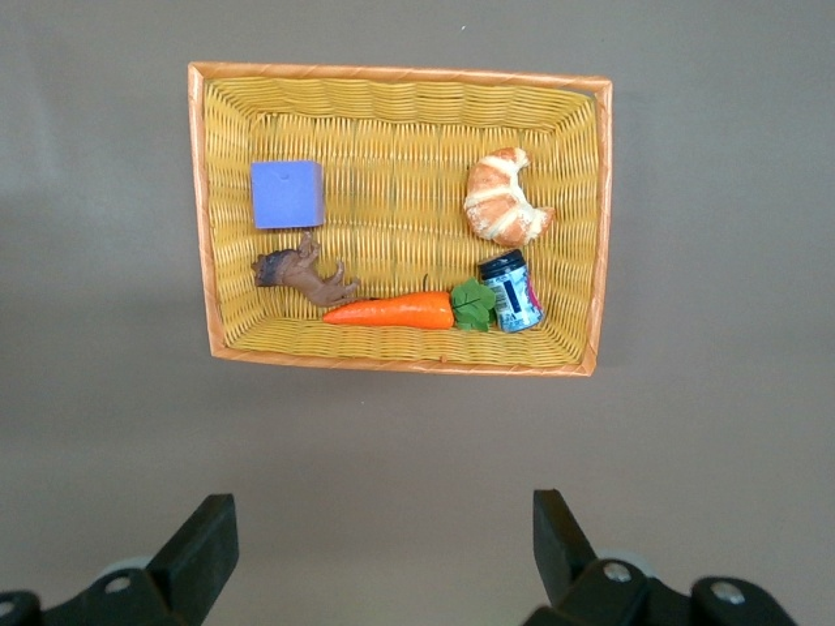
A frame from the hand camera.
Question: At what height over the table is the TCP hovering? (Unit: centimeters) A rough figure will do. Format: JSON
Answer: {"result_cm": 40}

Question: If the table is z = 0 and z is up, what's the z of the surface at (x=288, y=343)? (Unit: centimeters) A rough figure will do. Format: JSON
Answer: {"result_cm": 4}

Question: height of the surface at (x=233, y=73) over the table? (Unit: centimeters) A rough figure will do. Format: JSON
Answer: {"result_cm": 7}

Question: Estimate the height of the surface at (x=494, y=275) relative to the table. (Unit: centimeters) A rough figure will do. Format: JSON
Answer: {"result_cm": 3}

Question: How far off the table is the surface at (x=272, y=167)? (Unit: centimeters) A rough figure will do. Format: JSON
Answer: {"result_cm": 6}

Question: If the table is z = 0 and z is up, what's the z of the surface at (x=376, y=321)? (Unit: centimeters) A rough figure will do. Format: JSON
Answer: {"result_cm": 2}

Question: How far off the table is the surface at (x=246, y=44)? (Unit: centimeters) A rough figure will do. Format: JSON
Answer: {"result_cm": 0}

